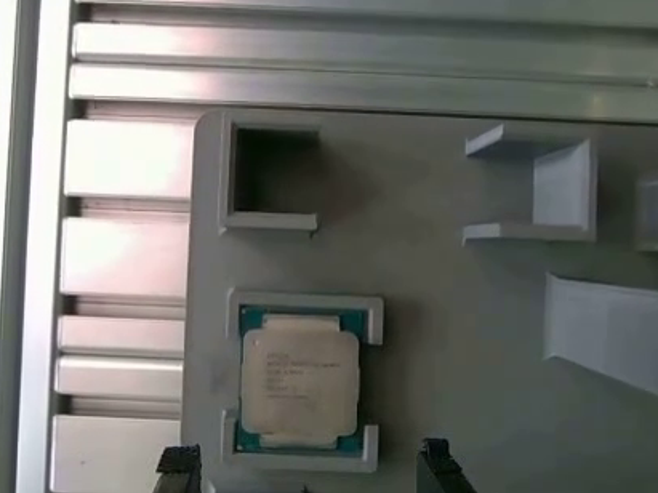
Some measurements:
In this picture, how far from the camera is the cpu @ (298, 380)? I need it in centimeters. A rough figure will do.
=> 23 cm
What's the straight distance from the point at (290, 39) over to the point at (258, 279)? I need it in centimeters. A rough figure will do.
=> 10 cm
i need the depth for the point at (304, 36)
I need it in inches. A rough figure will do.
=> 10 in
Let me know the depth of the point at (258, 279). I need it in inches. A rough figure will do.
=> 10 in
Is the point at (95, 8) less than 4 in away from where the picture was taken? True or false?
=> false
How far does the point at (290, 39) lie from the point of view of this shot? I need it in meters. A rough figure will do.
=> 0.25 m
